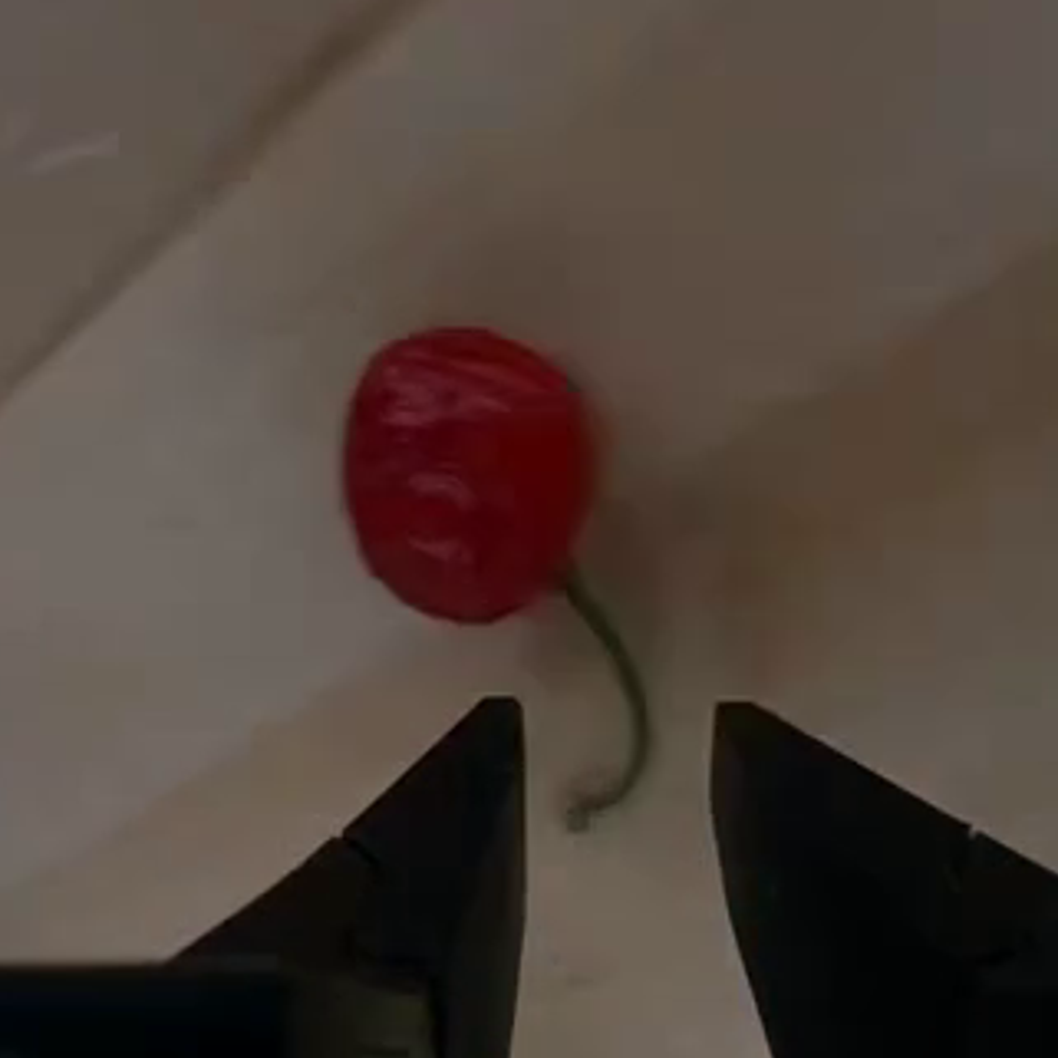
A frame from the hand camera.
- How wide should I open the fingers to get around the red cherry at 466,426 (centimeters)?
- 2.3 centimeters or so.
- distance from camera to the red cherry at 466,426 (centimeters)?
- Looks like 9.3 centimeters.
